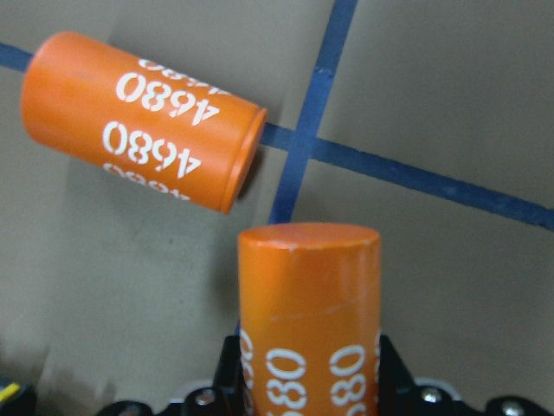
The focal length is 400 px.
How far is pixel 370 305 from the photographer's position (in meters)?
0.122

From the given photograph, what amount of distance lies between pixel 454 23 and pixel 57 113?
18.5 cm

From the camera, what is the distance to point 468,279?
20.4 centimetres

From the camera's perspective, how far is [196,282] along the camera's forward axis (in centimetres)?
20.1

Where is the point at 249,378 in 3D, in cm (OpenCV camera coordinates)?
(-1.0, 5.3, 12.5)

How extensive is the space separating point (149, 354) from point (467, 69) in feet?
0.702

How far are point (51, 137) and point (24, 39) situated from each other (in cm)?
7.1

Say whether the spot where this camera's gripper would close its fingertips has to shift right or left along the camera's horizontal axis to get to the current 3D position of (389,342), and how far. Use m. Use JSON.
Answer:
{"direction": "right", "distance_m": 0.028}

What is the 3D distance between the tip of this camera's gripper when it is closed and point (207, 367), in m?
0.069

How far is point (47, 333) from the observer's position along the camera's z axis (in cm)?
19.9

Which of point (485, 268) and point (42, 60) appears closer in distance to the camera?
point (42, 60)

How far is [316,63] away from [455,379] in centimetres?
17.6

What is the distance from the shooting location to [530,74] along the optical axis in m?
0.200

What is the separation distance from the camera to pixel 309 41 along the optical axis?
0.196 m

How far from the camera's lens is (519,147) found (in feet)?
0.661

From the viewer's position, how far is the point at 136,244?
0.652 feet

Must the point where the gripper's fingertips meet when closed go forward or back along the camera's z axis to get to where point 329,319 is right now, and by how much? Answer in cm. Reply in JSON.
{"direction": "back", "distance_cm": 4.6}

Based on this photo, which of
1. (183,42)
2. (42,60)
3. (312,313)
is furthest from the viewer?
(183,42)

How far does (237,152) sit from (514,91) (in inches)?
5.76

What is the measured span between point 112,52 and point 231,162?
0.066 m

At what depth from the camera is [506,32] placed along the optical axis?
0.650 ft

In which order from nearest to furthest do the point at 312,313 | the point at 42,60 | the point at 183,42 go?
the point at 312,313, the point at 42,60, the point at 183,42

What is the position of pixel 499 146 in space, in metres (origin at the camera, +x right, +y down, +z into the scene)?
(0.110, -0.031, 0.201)

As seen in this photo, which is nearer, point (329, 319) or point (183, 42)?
point (329, 319)

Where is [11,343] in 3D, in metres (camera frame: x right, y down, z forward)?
(-0.134, 0.068, 0.199)

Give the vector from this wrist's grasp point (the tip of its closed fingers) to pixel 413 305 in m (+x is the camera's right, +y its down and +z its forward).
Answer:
(0.056, -0.009, 0.044)

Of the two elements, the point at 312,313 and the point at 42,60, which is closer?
the point at 312,313
